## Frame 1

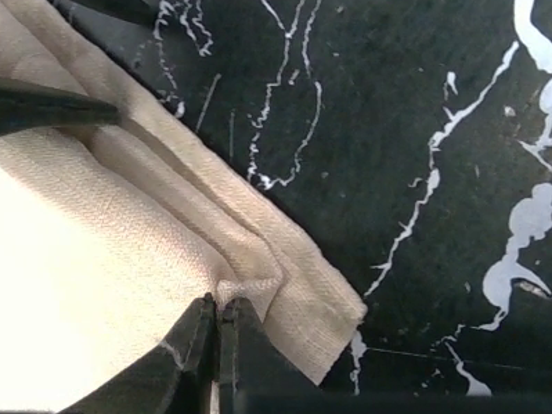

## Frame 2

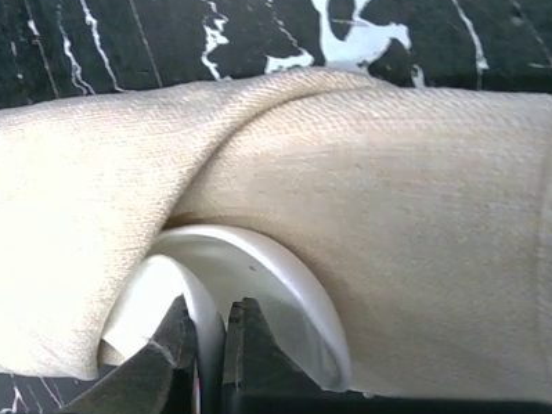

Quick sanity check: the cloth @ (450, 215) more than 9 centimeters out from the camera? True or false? True.
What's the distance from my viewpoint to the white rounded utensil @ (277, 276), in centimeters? 13.4 centimeters.
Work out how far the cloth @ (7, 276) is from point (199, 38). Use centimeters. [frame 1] 12.0 centimeters.
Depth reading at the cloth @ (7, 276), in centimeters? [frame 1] 22.4 centimeters.
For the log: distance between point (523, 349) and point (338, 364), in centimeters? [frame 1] 4.5 centimeters.
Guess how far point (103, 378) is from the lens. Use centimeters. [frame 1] 19.9 centimeters.
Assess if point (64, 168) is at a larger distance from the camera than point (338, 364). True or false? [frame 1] True.
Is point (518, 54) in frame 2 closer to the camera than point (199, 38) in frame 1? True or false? True.
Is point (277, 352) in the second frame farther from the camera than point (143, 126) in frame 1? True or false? False.
